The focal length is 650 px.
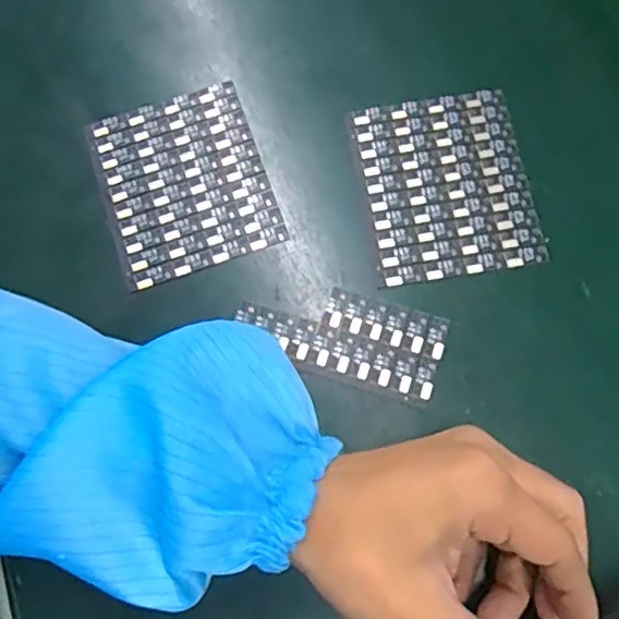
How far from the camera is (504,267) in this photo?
32.3 centimetres

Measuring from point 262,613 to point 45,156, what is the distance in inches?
9.95

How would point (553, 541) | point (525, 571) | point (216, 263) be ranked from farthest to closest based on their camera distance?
point (216, 263) > point (525, 571) > point (553, 541)

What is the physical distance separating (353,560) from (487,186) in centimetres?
20.0

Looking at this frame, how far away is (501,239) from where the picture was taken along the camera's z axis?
0.33 meters

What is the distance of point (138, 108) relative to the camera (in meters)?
0.35

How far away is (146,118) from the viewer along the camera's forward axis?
35.3 cm

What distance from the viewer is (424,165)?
34.1cm

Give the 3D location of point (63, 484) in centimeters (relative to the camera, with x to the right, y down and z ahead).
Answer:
(-9.1, 6.5, 24.2)

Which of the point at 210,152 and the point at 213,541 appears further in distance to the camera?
the point at 210,152

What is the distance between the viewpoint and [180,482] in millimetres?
227

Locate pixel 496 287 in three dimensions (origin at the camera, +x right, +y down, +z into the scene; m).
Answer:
(0.091, -0.011, 0.320)

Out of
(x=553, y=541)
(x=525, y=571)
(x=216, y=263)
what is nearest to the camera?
(x=553, y=541)

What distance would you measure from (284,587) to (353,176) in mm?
201

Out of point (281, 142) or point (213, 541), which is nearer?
point (213, 541)

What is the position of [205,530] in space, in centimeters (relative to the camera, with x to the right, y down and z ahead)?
(-3.6, 7.6, 22.6)

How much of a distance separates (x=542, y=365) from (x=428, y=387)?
5.5 centimetres

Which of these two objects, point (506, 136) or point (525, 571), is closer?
point (525, 571)

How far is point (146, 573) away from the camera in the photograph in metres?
0.25

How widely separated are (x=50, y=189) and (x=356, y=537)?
0.23m

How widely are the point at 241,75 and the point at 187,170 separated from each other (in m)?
0.06

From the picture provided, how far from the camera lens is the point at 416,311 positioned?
317 millimetres

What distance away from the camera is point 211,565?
23.0 centimetres
